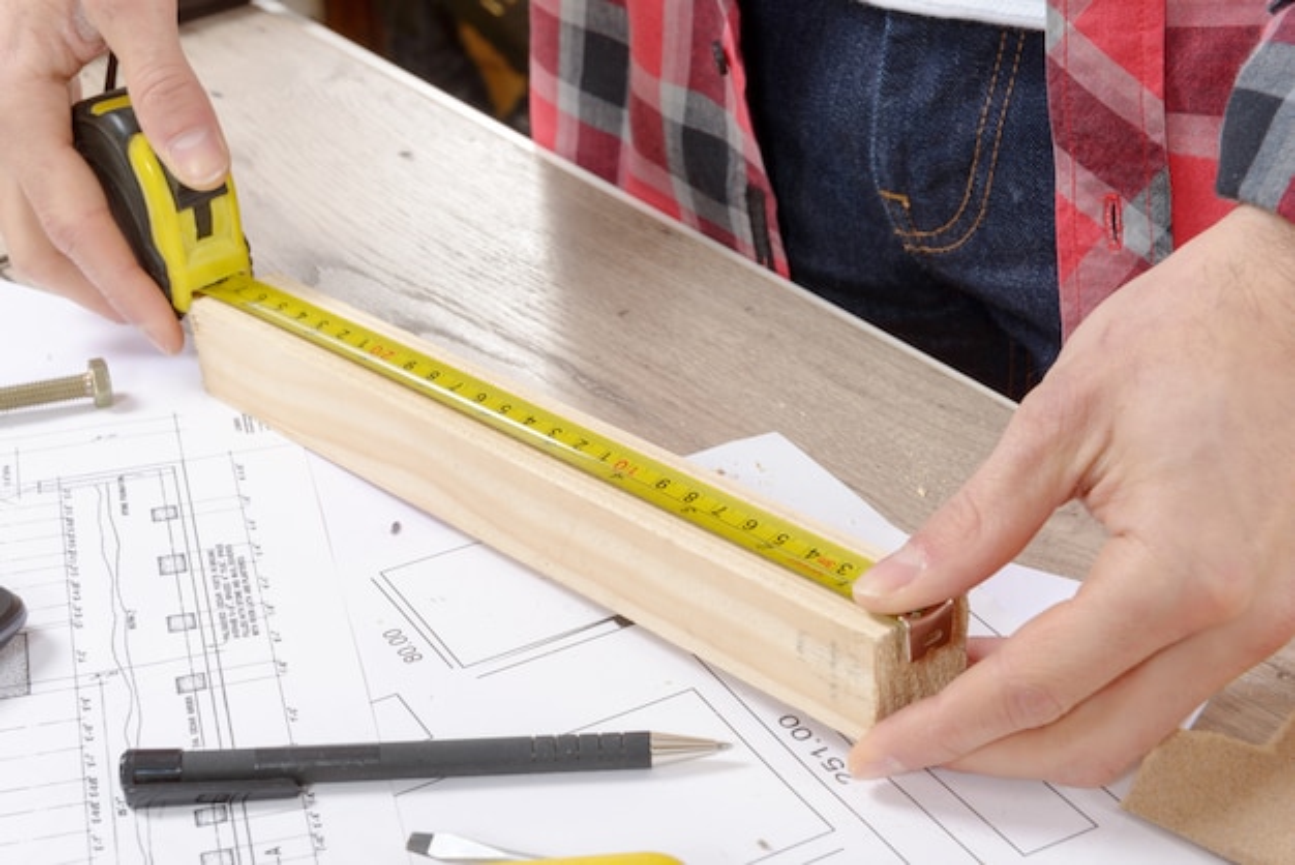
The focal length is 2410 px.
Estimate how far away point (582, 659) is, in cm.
61.6
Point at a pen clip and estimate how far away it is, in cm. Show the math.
Pixel: (207, 791)
Edge pixels: (125, 793), (300, 789)
Span in pixels = sqrt((300 - 125)^2 + (793 - 789)^2) = 175 px
Real span: about 4.2 cm
Depth = focal length * real span / span in pixels = 2410 * 4.2 / 175 = 57.8 cm
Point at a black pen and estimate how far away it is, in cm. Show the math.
Pixel: (385, 762)
Edge pixels: (125, 779), (725, 746)
Span in pixels = sqrt((725 - 125)^2 + (779 - 746)^2) = 601 px
Real span: about 14.3 cm
Depth = focal length * real span / span in pixels = 2410 * 14.3 / 601 = 57.3 cm
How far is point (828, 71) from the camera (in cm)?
80.0
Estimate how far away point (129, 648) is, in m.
0.621
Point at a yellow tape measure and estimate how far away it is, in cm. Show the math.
Pixel: (222, 272)
Edge pixels: (79, 147), (917, 619)
Span in pixels = sqrt((917 - 79)^2 + (619 - 147)^2) = 962 px
Real span: about 28.1 cm
Depth = focal length * real span / span in pixels = 2410 * 28.1 / 962 = 70.4 cm
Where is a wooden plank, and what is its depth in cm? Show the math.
Pixel: (576, 522)
Edge pixels: (197, 330), (917, 696)
Span in pixels = sqrt((917 - 197)^2 + (696 - 330)^2) = 808 px
Real span: about 21.0 cm
Depth = focal length * real span / span in pixels = 2410 * 21.0 / 808 = 62.6 cm
